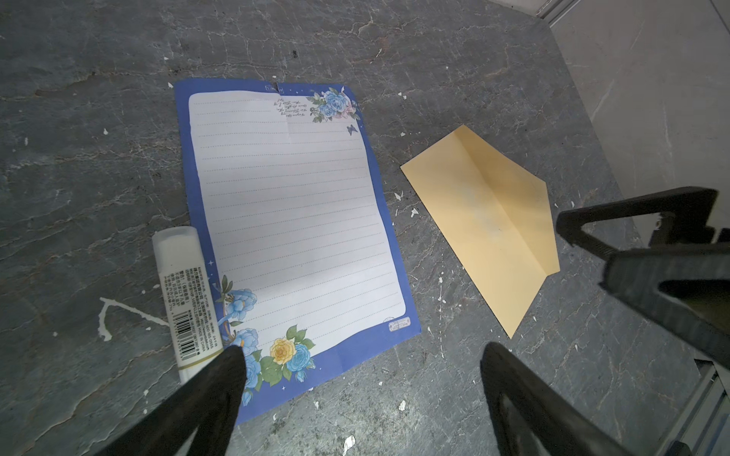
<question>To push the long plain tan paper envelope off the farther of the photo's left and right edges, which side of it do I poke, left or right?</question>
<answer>Right.</answer>
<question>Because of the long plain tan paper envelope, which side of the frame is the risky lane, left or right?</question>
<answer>Right.</answer>
